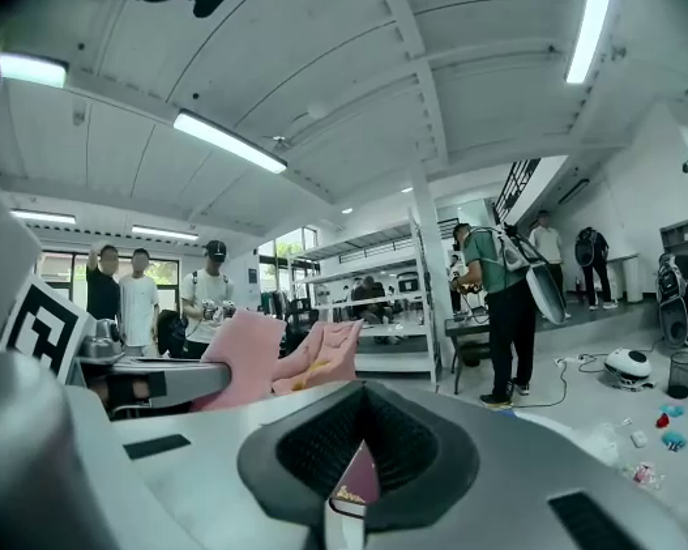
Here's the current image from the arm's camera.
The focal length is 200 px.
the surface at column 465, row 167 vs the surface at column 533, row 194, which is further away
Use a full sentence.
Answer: Between the surface at column 465, row 167 and the surface at column 533, row 194, the more distant from the lens is the surface at column 533, row 194.
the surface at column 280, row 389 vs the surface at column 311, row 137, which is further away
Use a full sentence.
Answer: Between the surface at column 280, row 389 and the surface at column 311, row 137, the more distant from the lens is the surface at column 311, row 137.
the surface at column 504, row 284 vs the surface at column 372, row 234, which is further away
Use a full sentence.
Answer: Between the surface at column 504, row 284 and the surface at column 372, row 234, the more distant from the lens is the surface at column 372, row 234.
